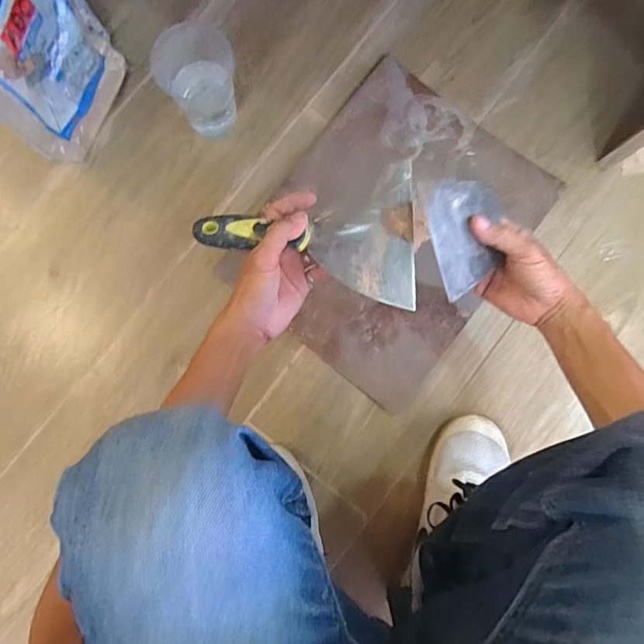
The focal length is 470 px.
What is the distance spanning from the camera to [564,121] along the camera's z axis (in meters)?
0.663

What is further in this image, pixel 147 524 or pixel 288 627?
pixel 288 627

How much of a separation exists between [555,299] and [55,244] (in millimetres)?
615

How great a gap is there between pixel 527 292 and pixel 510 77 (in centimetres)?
39.5

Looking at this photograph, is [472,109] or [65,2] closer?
[65,2]

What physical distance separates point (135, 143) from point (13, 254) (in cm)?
22.3

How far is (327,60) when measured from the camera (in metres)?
0.661

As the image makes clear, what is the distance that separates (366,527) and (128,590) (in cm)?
45.6

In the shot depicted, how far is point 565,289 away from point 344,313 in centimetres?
27.2

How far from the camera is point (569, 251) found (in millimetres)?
643

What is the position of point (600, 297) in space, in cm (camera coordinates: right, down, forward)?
(38.1, -3.3, 63.8)

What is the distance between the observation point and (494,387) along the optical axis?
0.621m

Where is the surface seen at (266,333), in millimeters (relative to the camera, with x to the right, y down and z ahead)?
(-52, 11, 441)

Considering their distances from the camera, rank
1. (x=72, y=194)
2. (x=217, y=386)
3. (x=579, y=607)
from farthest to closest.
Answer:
1. (x=72, y=194)
2. (x=217, y=386)
3. (x=579, y=607)

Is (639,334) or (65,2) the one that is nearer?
(65,2)

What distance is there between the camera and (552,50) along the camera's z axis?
663 millimetres

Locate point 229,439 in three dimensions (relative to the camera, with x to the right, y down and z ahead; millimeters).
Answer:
(-45, 56, 224)

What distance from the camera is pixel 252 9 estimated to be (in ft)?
2.235

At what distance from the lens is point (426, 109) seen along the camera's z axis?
25.91 inches

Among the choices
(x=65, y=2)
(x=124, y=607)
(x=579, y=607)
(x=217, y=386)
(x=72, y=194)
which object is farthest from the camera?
(x=72, y=194)

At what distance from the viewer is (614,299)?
64.0 cm

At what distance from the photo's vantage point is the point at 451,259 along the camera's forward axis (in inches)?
17.02

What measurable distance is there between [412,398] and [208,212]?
369 millimetres
